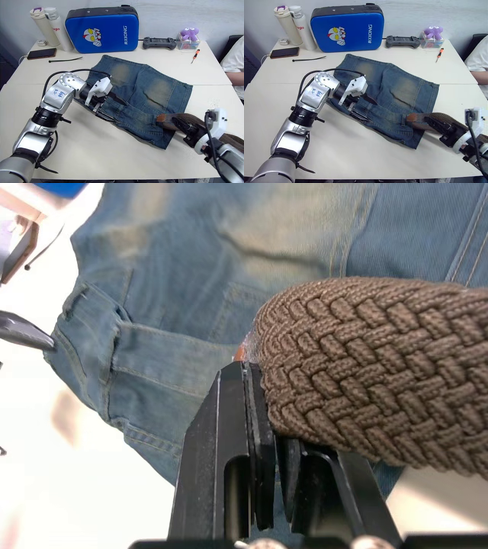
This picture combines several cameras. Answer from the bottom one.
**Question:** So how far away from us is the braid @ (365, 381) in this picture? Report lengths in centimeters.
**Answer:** 5.8 cm.

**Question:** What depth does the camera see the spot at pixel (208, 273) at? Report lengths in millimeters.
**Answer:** 279 mm.

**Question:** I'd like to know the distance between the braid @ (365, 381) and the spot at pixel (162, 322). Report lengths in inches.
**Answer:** 10.3 in.

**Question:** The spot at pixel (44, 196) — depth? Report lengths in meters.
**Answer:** 0.550 m.

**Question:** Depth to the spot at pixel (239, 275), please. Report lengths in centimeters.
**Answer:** 25.9 cm.

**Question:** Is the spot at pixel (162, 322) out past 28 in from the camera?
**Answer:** No.

